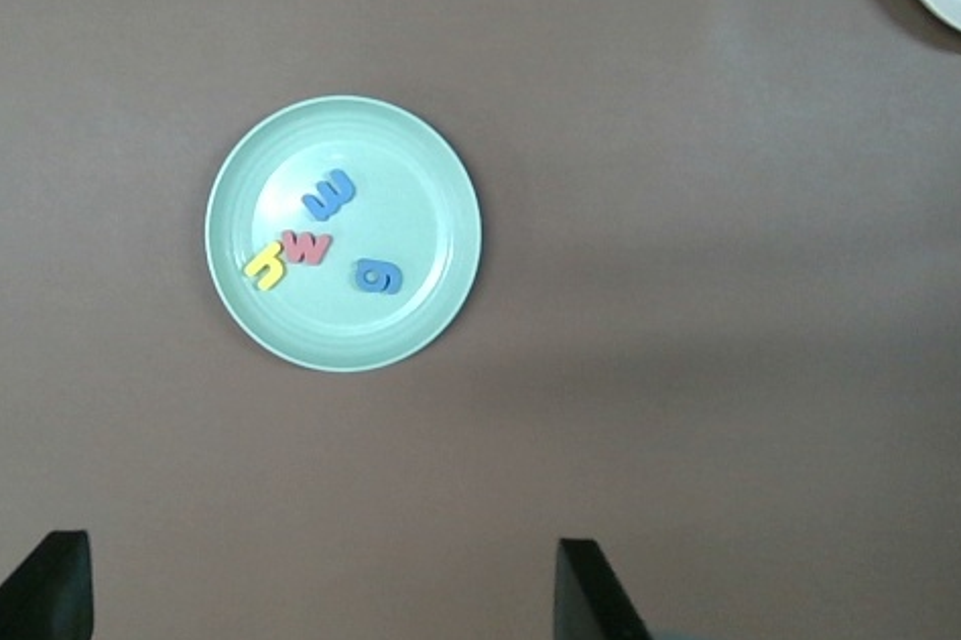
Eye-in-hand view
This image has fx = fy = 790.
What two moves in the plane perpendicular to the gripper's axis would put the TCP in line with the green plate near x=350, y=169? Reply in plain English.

Move the gripper 0.9 centimetres to the left and 10.6 centimetres up.

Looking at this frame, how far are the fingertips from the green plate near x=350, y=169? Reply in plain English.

That's about 44.3 centimetres.

